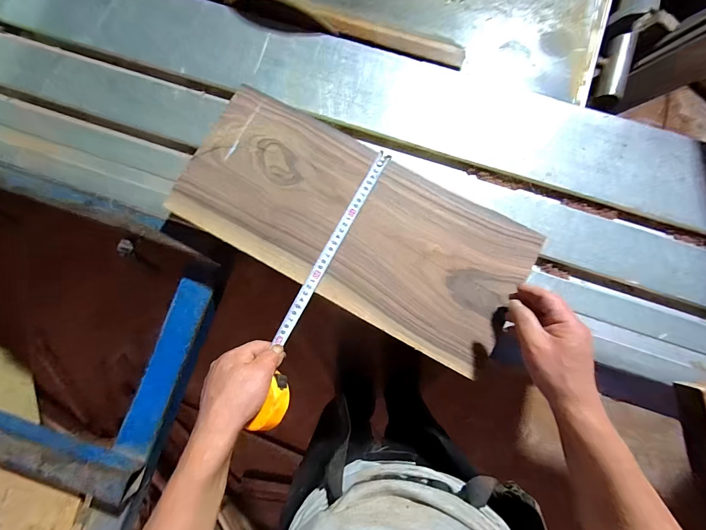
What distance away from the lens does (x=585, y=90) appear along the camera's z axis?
49.7 centimetres

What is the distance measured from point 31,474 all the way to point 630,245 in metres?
0.94

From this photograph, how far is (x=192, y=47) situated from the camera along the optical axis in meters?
0.53

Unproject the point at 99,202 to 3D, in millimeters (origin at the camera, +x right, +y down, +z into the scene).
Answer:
(-403, -99, 495)

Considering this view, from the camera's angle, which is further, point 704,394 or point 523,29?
point 523,29

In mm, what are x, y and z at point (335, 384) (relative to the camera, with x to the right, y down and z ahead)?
(-65, 448, 1172)

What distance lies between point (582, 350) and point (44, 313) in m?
1.56

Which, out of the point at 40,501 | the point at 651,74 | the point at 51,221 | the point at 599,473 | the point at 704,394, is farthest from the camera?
the point at 51,221

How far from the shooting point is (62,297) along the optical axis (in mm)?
1154

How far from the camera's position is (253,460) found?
48.50 inches

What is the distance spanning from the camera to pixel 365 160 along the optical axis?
0.45m

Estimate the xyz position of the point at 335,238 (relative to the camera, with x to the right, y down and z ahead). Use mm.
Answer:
(-25, -37, 435)

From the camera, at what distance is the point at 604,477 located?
0.29 metres

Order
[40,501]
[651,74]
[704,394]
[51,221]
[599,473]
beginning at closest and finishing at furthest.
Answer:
[599,473] → [704,394] → [40,501] → [651,74] → [51,221]

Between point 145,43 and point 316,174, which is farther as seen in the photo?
point 145,43

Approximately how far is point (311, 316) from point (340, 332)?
0.413ft

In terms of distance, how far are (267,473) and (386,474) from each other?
1103 mm

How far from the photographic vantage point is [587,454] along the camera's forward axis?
304 mm

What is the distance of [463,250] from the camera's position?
428 millimetres

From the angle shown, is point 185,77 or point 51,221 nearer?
point 185,77

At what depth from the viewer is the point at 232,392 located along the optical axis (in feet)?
1.08

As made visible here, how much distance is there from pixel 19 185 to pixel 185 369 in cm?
40.3

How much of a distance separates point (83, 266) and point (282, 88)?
1182mm
